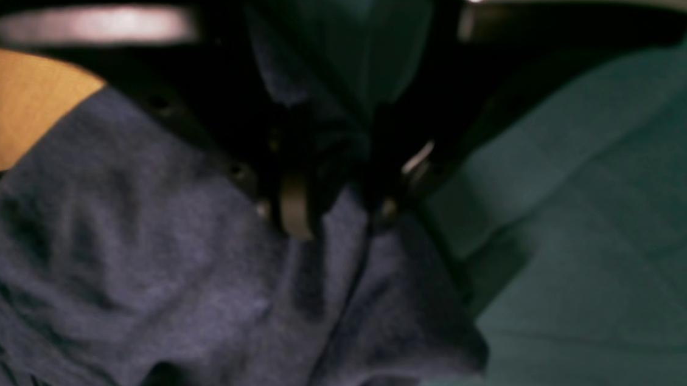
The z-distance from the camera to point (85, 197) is 14.8 centimetres.
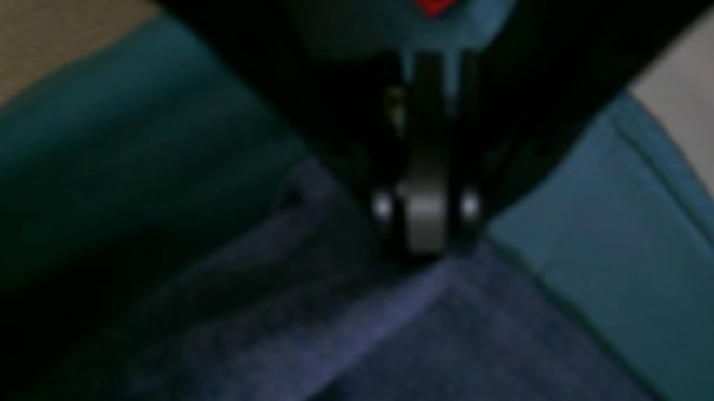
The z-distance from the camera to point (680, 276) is 28.2 centimetres.
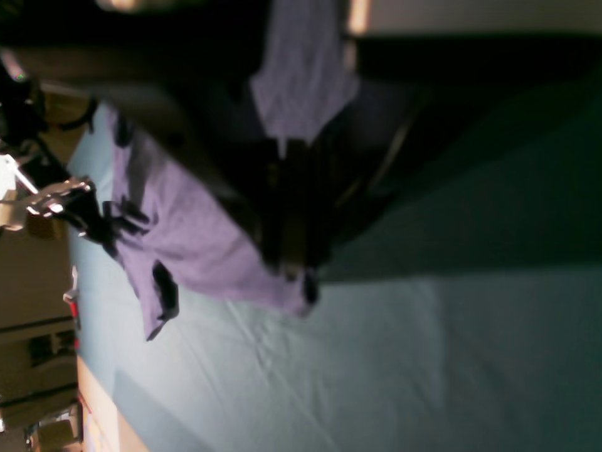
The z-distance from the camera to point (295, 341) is 25.2 centimetres.
